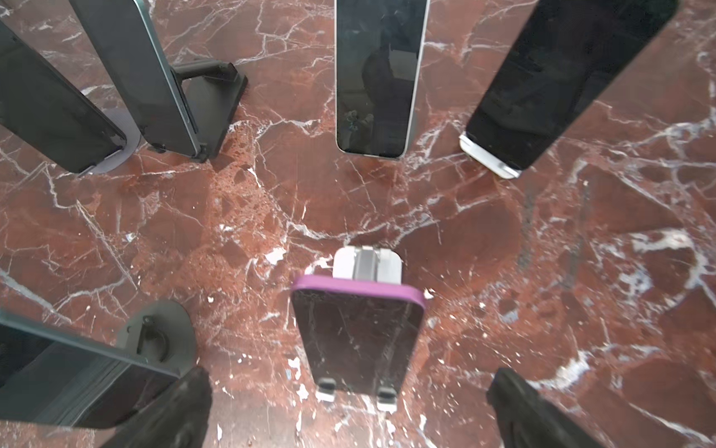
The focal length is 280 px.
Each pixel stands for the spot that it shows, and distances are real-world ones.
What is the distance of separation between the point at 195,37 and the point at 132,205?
0.235 meters

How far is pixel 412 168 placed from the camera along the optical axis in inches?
12.28

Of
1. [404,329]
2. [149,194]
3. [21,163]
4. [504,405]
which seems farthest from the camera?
[21,163]

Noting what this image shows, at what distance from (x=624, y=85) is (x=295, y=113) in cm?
37.0

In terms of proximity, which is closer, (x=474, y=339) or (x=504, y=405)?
(x=504, y=405)

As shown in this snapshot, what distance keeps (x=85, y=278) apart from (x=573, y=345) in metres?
0.496

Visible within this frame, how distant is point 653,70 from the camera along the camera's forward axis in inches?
12.75

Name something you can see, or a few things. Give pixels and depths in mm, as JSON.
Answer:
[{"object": "white stand", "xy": [366, 263], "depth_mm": 252}, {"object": "purple-cased phone", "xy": [358, 339], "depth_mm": 172}]

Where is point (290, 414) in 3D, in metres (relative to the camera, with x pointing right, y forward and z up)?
(-0.062, 0.258, -0.162)

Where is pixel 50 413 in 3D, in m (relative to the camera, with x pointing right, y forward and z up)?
(-0.212, 0.188, -0.122)

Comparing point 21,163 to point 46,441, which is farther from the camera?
point 21,163

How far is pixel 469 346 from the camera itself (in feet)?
0.861

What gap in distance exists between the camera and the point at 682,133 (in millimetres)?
303

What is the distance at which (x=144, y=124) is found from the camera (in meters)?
0.294

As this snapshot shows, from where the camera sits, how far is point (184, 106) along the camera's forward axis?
0.893 ft

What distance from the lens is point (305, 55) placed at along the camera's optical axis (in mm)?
361

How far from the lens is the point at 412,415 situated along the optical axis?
252mm

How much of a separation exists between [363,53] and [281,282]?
21.4 centimetres
